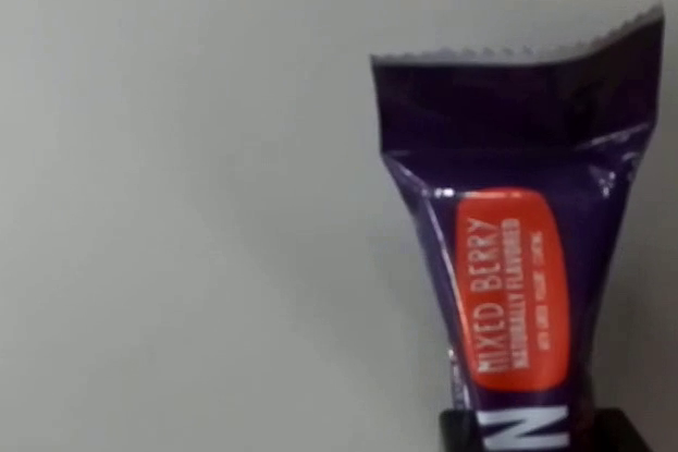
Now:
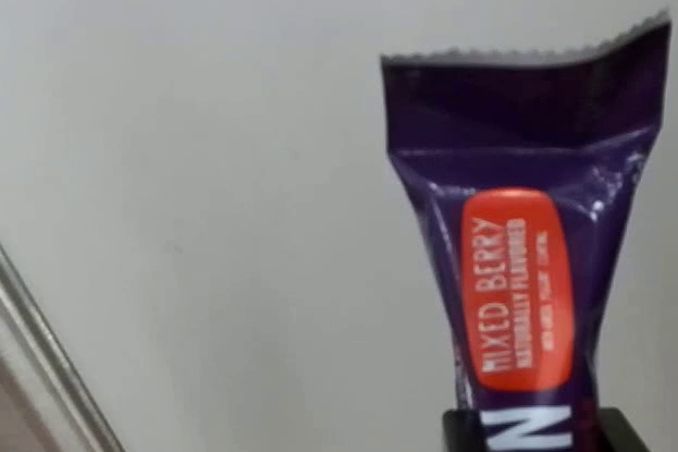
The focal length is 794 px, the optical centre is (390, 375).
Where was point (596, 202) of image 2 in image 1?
moved
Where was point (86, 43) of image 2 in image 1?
out of view
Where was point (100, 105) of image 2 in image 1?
out of view
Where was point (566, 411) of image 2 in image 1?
moved
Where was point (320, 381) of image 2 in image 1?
out of view
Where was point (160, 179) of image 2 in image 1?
out of view
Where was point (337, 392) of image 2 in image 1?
out of view
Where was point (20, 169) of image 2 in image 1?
out of view
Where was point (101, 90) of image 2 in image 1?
out of view
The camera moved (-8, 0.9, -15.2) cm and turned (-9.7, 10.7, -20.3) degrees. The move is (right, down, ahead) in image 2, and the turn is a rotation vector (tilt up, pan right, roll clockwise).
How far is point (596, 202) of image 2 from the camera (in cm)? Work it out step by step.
Match in image 1: it moved, so can't triangulate
Estimated depth ~ 14.5 cm
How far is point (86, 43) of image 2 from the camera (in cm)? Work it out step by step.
Match in image 1: out of view, so can't triangulate
Estimated depth ~ 28.6 cm
